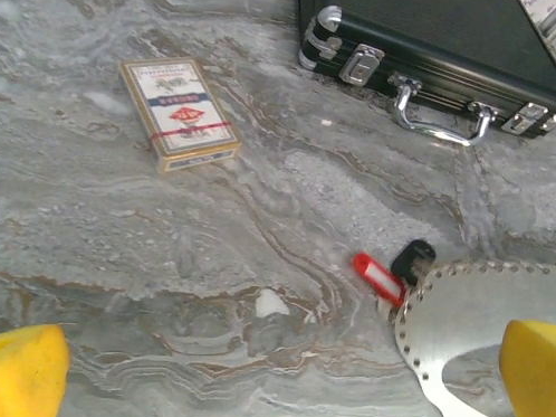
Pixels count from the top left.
the red tag at pixel [390, 287] from gripper fingertips - 23 cm.
fingertips to the metal handle at pixel [408, 87] - 36 cm.
